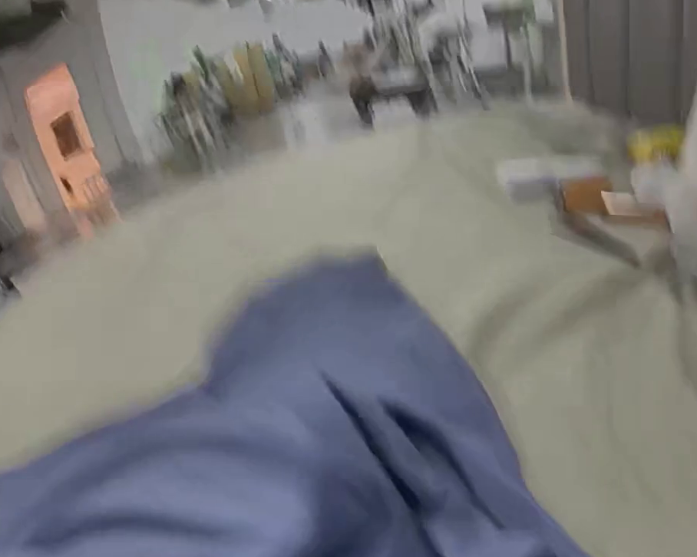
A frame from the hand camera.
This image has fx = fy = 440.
Query: does the camera sit more than 730 cm from pixel (537, 13)
Result: no
Query: the depth at pixel (530, 534) in centimeters? A rough figure will do. Just the number.
Result: 16
Query: Hey, which is nearer the camera, pixel (378, 198) or pixel (559, 240)?
Result: pixel (559, 240)
Query: distance from camera to pixel (237, 378) in centimeters? A rough figure will do. Just the number.
Result: 35
